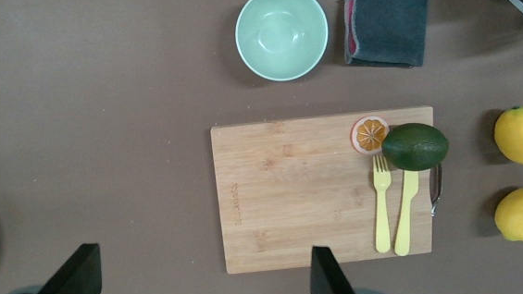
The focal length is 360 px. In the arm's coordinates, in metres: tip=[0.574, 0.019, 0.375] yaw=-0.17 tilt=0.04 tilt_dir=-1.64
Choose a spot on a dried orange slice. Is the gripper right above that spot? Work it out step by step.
Dried orange slice: pixel (371, 129)
Where the gripper would land: (222, 126)
Gap right in the picture ≈ 0.217 m
Gap up in the picture ≈ -0.006 m
Picture right, in the arm's axes = (cos(yaw), sin(yaw)) = (cos(-0.17), sin(-0.17)) = (0.986, -0.169)
Picture up, in the arm's axes = (-sin(yaw), cos(yaw)) = (0.169, 0.986)
Move = gap right * picture right + gap up * picture up = 0.217 * (0.986, -0.169) + (-0.006) * (0.169, 0.986) = (0.213, -0.043) m
Target = tip + move = (0.574, 0.019) + (0.213, -0.043) = (0.787, -0.024) m
Length of the move = sqrt(0.213^2 + (-0.043)^2) = 0.217 m
Lined up (within 0.02 m)? 0.217 >= 0.02, so no
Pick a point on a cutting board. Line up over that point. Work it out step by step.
Cutting board: pixel (295, 188)
Where the gripper would land: (222, 126)
Gap right in the picture ≈ 0.110 m
Gap up in the picture ≈ -0.096 m
Picture right, in the arm's axes = (cos(yaw), sin(yaw)) = (cos(-0.17), sin(-0.17)) = (0.986, -0.169)
Picture up, in the arm's axes = (-sin(yaw), cos(yaw)) = (0.169, 0.986)
Move = gap right * picture right + gap up * picture up = 0.110 * (0.986, -0.169) + (-0.096) * (0.169, 0.986) = (0.092, -0.113) m
Target = tip + move = (0.574, 0.019) + (0.092, -0.113) = (0.666, -0.094) m
Length of the move = sqrt(0.092^2 + (-0.113)^2) = 0.146 m
Lined up before moving (within 0.02 m)? 0.146 >= 0.02, so no
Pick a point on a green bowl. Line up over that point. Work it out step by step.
Green bowl: pixel (282, 30)
Where the gripper would land: (222, 126)
Gap right in the picture ≈ 0.086 m
Gap up in the picture ≈ 0.136 m
Picture right, in the arm's axes = (cos(yaw), sin(yaw)) = (cos(-0.17), sin(-0.17)) = (0.986, -0.169)
Picture up, in the arm's axes = (-sin(yaw), cos(yaw)) = (0.169, 0.986)
Move = gap right * picture right + gap up * picture up = 0.086 * (0.986, -0.169) + 0.136 * (0.169, 0.986) = (0.108, 0.120) m
Target = tip + move = (0.574, 0.019) + (0.108, 0.120) = (0.682, 0.139) m
Length of the move = sqrt(0.108^2 + 0.120^2) = 0.161 m
Lined up before moving (within 0.02 m)? 0.161 >= 0.02, so no
